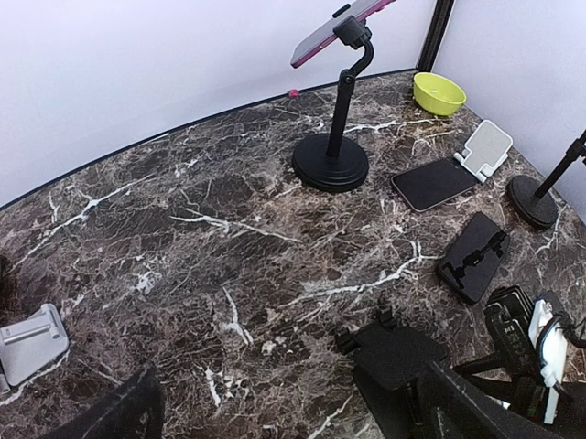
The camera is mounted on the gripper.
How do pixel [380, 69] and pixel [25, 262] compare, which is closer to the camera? Pixel [25, 262].
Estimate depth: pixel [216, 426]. 253 mm.
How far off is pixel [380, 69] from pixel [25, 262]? 793 mm.
